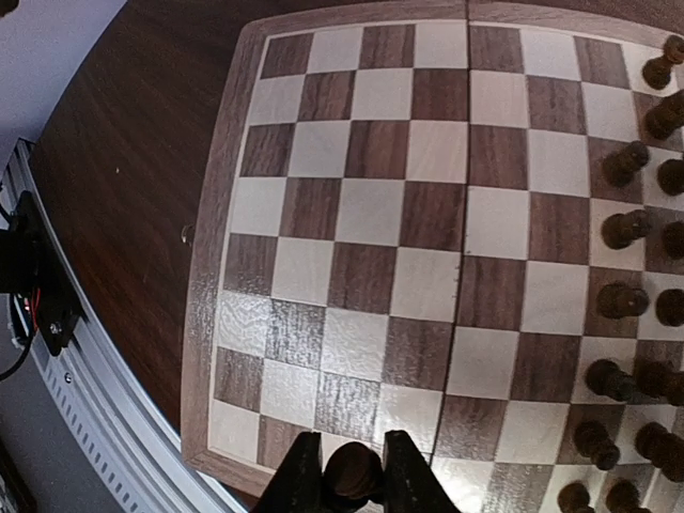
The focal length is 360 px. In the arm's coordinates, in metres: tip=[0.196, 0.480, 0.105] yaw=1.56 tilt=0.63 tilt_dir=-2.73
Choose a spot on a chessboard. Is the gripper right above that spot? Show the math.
Chessboard: pixel (417, 261)
Spot straight below the gripper: (352, 447)
Error right in the image: about 0.012 m
Error up in the image: about 0.060 m
Image right, in the arm's axes = (cos(yaw), sin(yaw)) = (cos(1.56), sin(1.56)) = (0.011, 1.000)
Image up, in the arm's axes = (-sin(yaw), cos(yaw)) = (-1.000, 0.011)
Move = error right * image right + error up * image up = 0.012 * (0.011, 1.000) + 0.060 * (-1.000, 0.011) = (-0.060, 0.013) m
New position = tip + move = (0.196, 0.480) + (-0.060, 0.013) = (0.136, 0.493) m
Length of the move = sqrt((-0.060)^2 + 0.013^2) = 0.061 m
Lined up (within 0.02 m)? 0.061 >= 0.02, so no
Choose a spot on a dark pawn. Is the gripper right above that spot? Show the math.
Dark pawn: pixel (594, 444)
Spot straight below the gripper: (352, 447)
Error right in the image: about 0.088 m
Error up in the image: about -0.022 m
Image right, in the arm's axes = (cos(yaw), sin(yaw)) = (cos(1.56), sin(1.56)) = (0.011, 1.000)
Image up, in the arm's axes = (-sin(yaw), cos(yaw)) = (-1.000, 0.011)
Move = error right * image right + error up * image up = 0.088 * (0.011, 1.000) + (-0.022) * (-1.000, 0.011) = (0.023, 0.088) m
New position = tip + move = (0.196, 0.480) + (0.023, 0.088) = (0.219, 0.568) m
Length of the move = sqrt(0.023^2 + 0.088^2) = 0.091 m
Lined up (within 0.02 m)? 0.091 >= 0.02, so no
